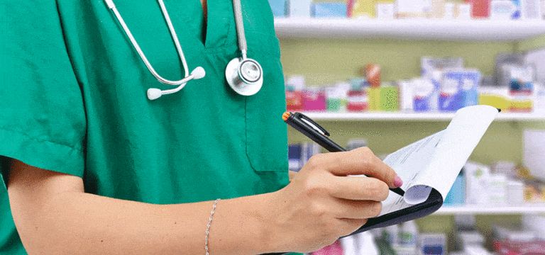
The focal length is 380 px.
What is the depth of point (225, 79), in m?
0.46
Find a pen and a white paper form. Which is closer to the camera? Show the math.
Pen: at (318, 134), depth ≈ 36.2 cm
White paper form: at (436, 158), depth ≈ 32.9 cm
Comparison: 32.9 < 36.2
Closer: white paper form
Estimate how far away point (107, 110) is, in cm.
38.9
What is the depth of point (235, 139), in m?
0.46
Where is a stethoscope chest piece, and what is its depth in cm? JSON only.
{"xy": [244, 76], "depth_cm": 43.0}
